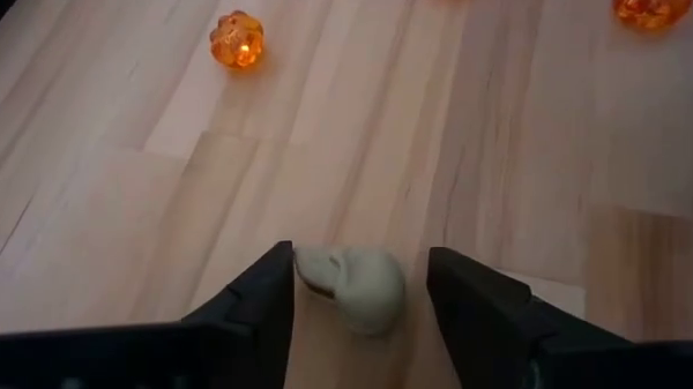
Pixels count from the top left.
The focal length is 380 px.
The camera is separated from the point at <149, 248> by thirteen centimetres.
Measured from the camera, the point at <531, 349> is six centimetres away.
The distance of the point at <141, 336> from the point at <400, 366> is about eight centimetres.
For the point at <345, 384> versus the point at <58, 151>, the deeper object is the point at <58, 151>.
Relative to the camera, the point at <358, 313> sits at a depth of ten centimetres.
Of the point at <141, 336> and the point at <400, 366>, the more remote from the camera is the point at <400, 366>.
The vector from the point at <531, 349> to the point at <58, 151> has a length of nineteen centimetres.
